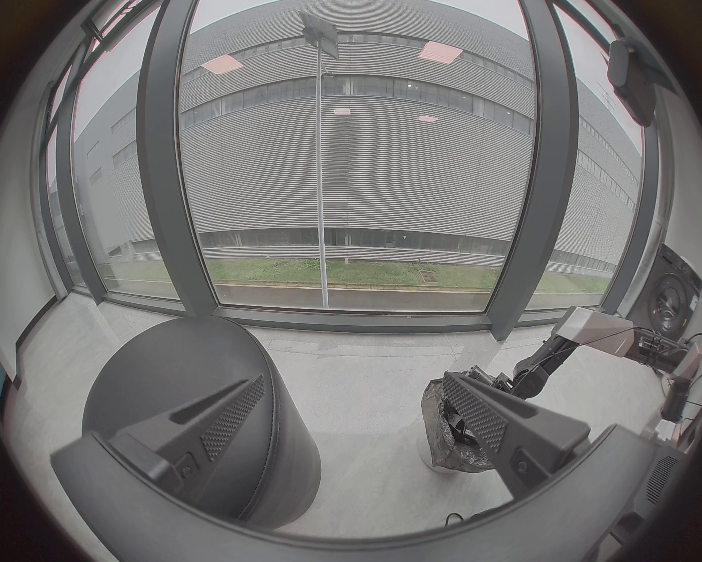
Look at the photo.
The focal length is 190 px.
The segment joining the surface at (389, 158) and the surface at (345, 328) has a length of 68 centimetres.
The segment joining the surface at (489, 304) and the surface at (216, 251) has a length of 133 centimetres.
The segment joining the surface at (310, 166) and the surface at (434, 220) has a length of 49 centimetres.
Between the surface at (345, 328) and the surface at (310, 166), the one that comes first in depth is the surface at (310, 166).
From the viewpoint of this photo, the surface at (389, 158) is 55 centimetres away.
